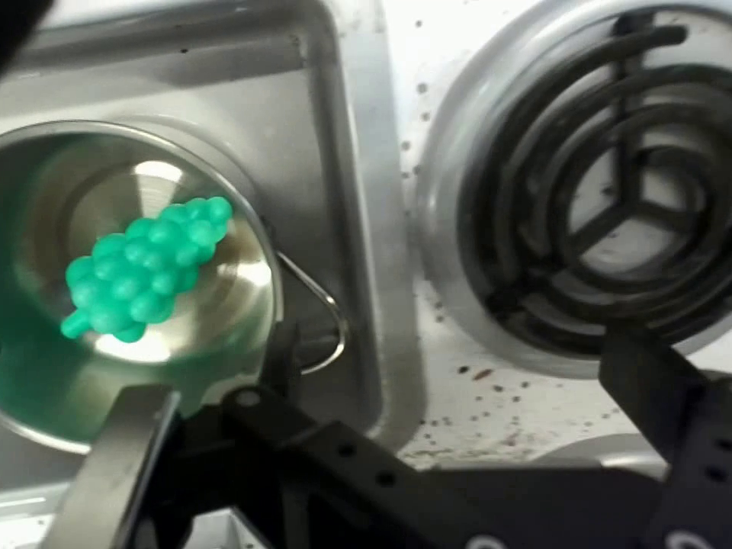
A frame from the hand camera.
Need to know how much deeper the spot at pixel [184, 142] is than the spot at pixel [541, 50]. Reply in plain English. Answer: I'd say 7.0 cm.
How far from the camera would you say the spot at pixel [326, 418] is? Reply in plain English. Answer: 22.1 cm or so.
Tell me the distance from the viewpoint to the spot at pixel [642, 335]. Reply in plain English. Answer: Its depth is about 14.5 cm.
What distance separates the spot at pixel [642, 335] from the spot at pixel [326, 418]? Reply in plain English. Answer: Approximately 12.2 cm.
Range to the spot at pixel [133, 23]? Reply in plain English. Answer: Roughly 17.5 cm.
